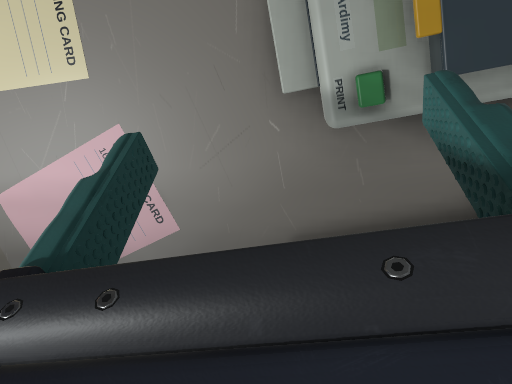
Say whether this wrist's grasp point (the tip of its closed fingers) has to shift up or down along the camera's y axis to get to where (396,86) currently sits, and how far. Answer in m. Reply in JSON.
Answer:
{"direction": "up", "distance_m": 0.039}

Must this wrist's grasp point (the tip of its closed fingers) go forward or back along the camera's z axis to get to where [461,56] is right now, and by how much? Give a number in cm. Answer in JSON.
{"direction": "forward", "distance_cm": 4.8}

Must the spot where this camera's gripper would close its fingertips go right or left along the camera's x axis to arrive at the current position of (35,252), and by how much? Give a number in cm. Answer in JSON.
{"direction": "left", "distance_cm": 7.0}

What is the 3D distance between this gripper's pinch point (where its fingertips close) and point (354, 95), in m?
0.107

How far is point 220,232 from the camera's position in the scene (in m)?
0.330

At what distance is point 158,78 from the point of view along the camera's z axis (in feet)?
0.996

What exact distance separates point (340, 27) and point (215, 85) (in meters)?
0.111

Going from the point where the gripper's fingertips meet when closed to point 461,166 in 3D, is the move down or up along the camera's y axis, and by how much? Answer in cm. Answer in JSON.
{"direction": "down", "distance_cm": 1.9}

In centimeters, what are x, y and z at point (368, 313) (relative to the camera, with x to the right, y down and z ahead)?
(1.6, 1.7, 5.4)

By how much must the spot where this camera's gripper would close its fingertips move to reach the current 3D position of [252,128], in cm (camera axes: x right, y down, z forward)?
(-1.1, -2.5, 15.2)

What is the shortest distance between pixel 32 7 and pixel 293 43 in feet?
0.710

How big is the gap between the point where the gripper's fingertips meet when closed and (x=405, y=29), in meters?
0.129

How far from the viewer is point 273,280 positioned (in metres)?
0.062

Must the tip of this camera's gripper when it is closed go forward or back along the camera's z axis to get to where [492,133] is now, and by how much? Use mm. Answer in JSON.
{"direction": "back", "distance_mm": 53}

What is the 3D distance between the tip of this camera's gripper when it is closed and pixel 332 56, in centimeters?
10.7

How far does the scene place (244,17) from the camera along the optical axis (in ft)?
0.926

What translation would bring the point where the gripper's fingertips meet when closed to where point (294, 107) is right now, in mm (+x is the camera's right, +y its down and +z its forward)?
(22, -40, 143)

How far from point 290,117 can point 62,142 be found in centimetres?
20.1

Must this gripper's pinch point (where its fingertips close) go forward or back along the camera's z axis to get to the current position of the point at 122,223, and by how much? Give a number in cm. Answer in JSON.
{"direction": "back", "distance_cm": 2.0}

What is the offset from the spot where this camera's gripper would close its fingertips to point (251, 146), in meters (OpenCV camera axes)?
(-0.012, -0.011, 0.156)
